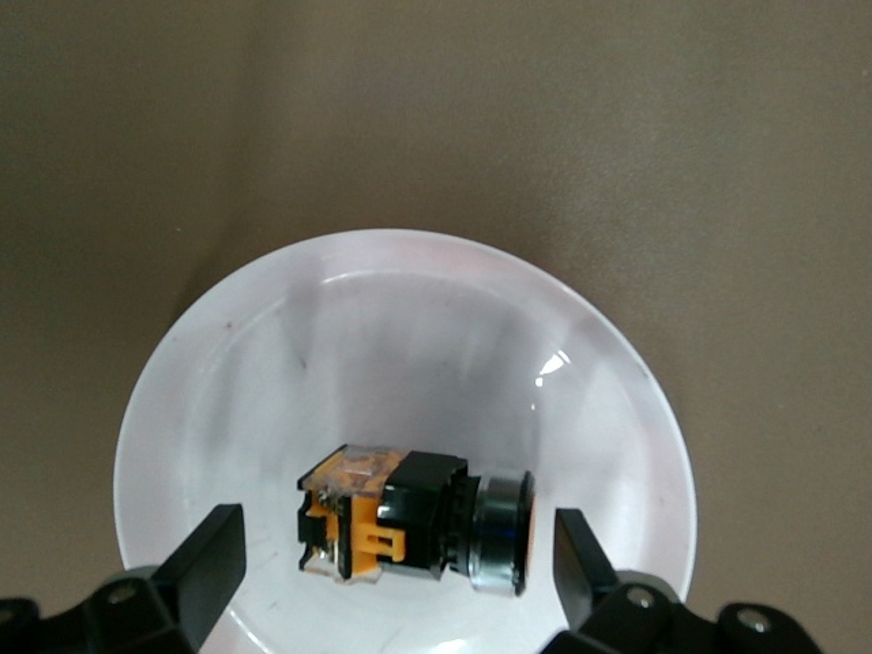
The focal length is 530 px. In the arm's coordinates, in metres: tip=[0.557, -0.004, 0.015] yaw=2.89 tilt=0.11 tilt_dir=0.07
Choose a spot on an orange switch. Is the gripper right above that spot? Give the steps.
Orange switch: at (409, 518)
Where the gripper would land: (404, 521)
Offset right in the picture ≈ 0.005 m
Offset up in the picture ≈ 0.010 m
Picture right, in the arm's axes = (cos(yaw), sin(yaw)) = (cos(2.89), sin(2.89)) = (-0.969, 0.249)
Picture up, in the arm's axes = (-sin(yaw), cos(yaw)) = (-0.249, -0.969)
Move = offset right · picture right + offset up · picture up = 0.005 · (-0.969, 0.249) + 0.010 · (-0.249, -0.969) = (-0.007, -0.008) m
New position = tip + move = (0.557, -0.004) + (-0.007, -0.008) = (0.550, -0.012) m
Distance to move = √((-0.007)² + (-0.008)²) = 0.011 m
Lined up (within 0.02 m)? 0.011 < 0.02, so yes
